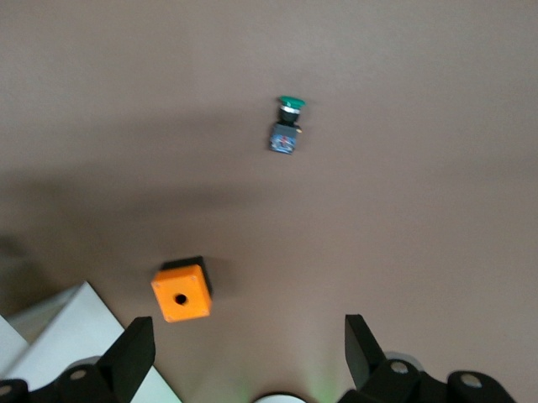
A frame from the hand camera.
How far are you from the green-capped button at pixel column 287, row 126? Measure from the fingertips. A rough figure will do. Tell me briefly. Close to 14 inches.
